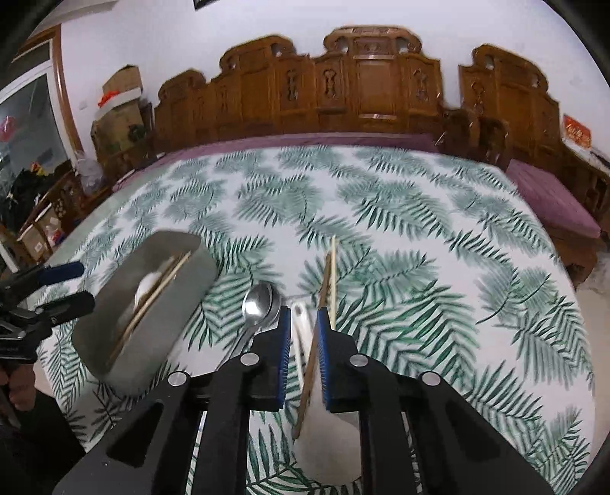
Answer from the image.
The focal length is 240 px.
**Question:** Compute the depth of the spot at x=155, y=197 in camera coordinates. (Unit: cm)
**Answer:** 55.3 cm

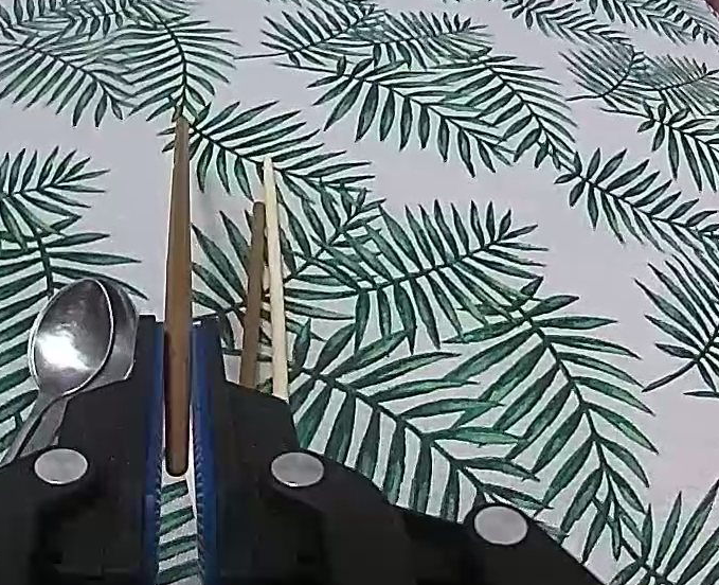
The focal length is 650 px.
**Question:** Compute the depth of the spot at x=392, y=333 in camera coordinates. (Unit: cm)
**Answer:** 26.2 cm

